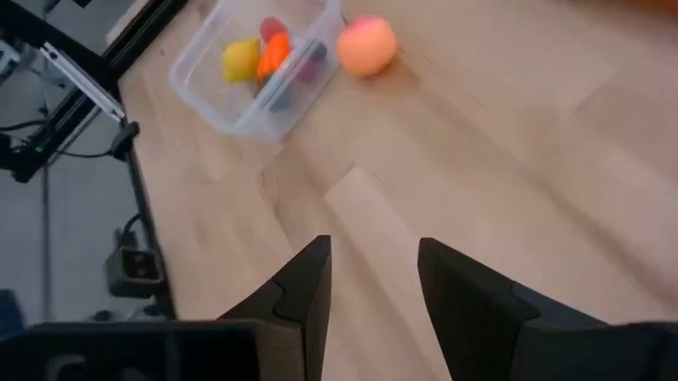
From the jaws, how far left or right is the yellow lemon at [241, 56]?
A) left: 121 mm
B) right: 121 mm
A)
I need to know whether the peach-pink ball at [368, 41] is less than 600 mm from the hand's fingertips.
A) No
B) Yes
B)
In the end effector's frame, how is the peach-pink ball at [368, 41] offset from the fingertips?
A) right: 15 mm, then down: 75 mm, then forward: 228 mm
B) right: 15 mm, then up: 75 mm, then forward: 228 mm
B)
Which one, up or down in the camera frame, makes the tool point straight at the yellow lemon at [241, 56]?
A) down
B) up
B)
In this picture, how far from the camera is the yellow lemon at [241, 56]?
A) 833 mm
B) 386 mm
B)
